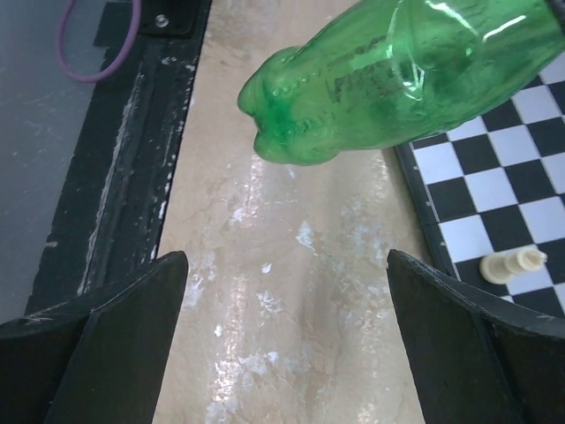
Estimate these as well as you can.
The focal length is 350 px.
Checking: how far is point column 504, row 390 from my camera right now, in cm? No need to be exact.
7
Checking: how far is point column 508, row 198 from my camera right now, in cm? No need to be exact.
30
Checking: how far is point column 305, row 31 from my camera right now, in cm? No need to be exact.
39
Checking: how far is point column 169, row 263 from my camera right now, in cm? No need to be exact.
13
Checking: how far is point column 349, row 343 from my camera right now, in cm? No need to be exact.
30
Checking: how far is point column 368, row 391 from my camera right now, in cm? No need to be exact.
29
